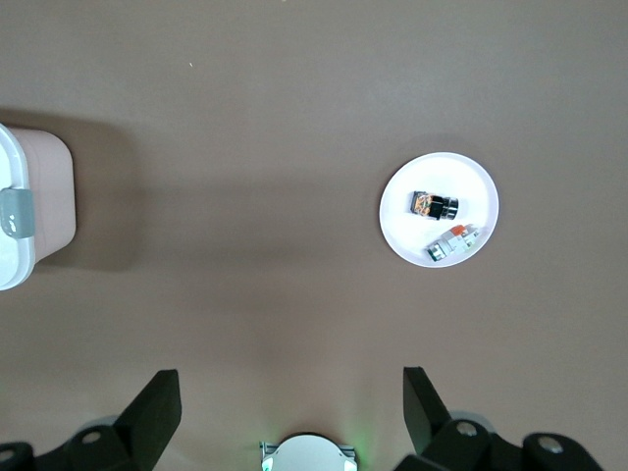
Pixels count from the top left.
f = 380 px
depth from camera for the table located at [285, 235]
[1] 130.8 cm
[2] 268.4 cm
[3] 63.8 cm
3

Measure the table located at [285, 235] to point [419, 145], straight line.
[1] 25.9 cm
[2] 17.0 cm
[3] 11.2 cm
1

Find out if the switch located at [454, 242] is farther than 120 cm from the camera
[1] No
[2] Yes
1

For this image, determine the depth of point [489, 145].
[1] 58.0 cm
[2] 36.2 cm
1

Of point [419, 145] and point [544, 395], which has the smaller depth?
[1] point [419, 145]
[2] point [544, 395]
1

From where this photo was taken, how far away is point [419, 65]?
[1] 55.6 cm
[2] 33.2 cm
1

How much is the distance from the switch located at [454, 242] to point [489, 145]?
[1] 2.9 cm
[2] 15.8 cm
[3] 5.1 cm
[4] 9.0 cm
2

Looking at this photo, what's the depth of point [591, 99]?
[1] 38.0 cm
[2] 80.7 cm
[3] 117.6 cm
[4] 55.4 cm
4

